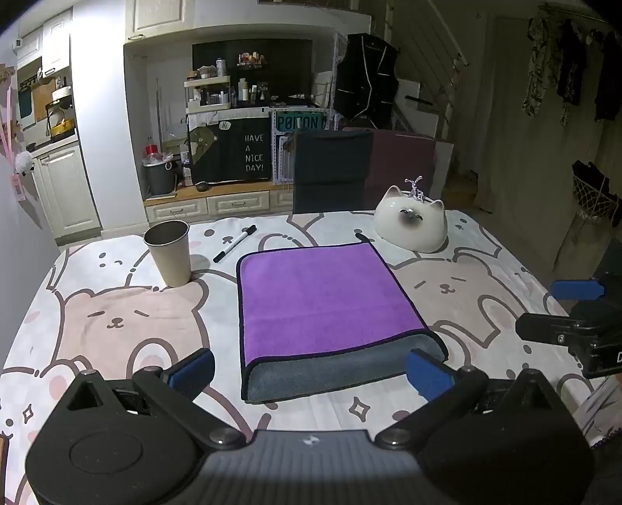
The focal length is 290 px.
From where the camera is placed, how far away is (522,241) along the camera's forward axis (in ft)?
7.447

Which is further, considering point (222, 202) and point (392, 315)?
point (222, 202)

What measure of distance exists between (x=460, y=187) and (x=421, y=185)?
0.677 m

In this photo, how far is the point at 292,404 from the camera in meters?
0.346

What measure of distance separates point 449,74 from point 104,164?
2.780 m

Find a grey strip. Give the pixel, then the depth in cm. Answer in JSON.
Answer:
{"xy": [338, 369], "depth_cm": 37.4}

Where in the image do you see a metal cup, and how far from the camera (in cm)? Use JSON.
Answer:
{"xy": [169, 252], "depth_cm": 43.9}

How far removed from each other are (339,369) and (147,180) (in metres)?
2.179

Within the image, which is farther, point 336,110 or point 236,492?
point 336,110

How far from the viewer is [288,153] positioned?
1.972 m

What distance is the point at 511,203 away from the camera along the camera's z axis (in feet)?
7.755

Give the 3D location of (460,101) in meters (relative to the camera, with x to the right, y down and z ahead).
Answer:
(1.533, -1.862, 2.240)

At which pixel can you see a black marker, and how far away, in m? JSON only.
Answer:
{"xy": [235, 242], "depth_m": 0.608}

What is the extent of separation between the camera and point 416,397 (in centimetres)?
35.7

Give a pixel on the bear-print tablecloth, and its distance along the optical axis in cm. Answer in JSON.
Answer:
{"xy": [117, 319], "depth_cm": 42.5}

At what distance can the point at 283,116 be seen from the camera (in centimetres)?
179.7

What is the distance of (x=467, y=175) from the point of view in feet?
9.202

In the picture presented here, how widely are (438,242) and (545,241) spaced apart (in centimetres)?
234.7

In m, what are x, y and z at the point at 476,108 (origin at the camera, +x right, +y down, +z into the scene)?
(1.755, -1.862, 2.296)

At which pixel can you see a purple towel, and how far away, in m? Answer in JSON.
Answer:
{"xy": [323, 299], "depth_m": 0.491}

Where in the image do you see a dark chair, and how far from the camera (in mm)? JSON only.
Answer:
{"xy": [331, 171], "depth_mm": 1273}

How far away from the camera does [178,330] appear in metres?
0.422

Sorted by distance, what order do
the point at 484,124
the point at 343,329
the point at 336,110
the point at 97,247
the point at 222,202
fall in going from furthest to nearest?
the point at 484,124 > the point at 222,202 > the point at 336,110 > the point at 97,247 > the point at 343,329
